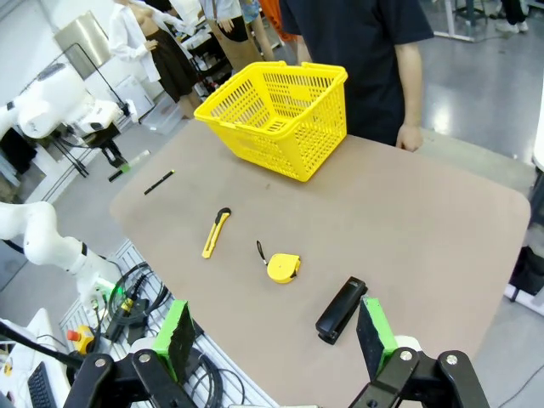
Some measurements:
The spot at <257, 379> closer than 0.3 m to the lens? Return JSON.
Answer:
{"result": false}
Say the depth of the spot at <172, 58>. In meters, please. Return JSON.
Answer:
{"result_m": 2.08}
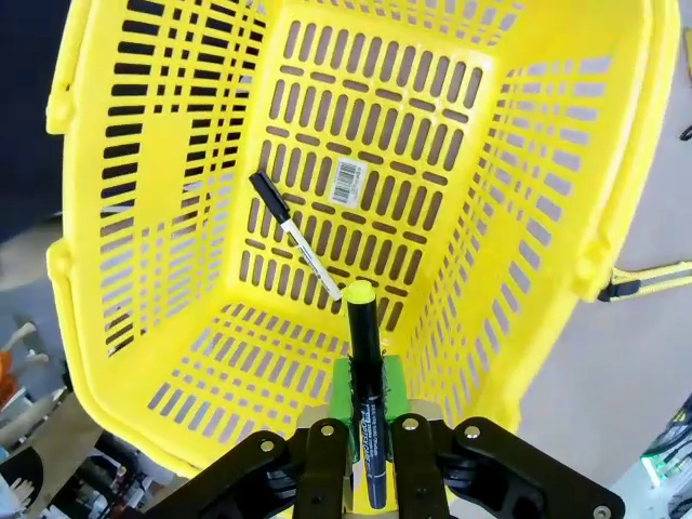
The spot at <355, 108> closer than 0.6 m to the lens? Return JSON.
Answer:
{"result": true}
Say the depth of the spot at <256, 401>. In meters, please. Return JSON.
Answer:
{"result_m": 0.29}
